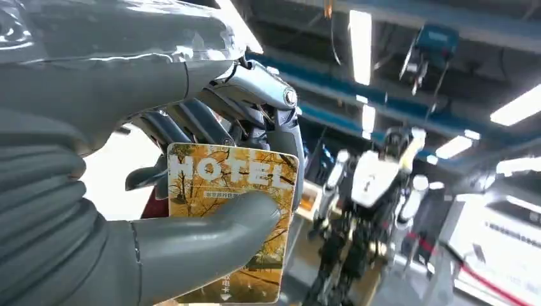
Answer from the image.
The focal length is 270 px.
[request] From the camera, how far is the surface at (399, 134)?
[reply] 6.3 feet
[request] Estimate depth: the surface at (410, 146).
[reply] 6.1 feet
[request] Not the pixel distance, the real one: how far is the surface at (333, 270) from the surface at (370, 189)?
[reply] 1.9 feet
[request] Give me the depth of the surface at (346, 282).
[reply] 5.8 feet
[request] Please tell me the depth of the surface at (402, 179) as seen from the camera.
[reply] 6.0 feet
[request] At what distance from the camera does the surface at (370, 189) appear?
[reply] 5.9 feet
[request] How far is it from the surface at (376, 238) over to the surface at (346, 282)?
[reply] 1.1 feet
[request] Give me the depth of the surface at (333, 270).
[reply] 5.9 feet
